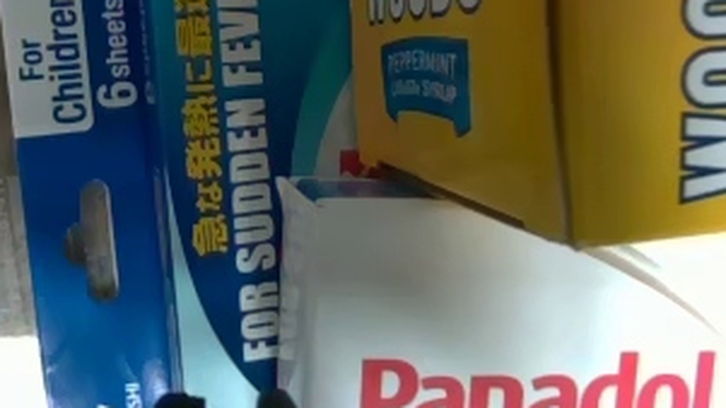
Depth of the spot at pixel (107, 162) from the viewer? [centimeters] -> 13.0 centimetres.
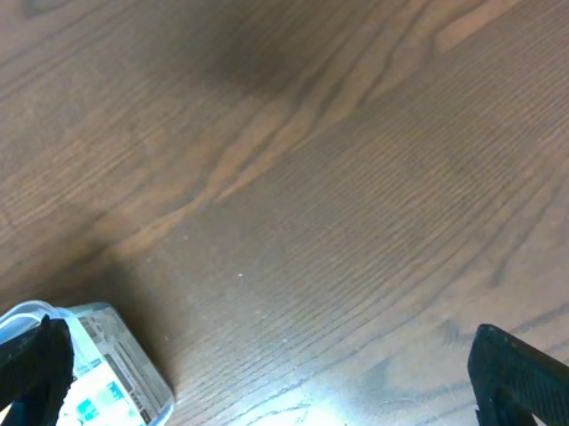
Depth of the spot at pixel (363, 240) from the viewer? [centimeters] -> 33.0 centimetres.
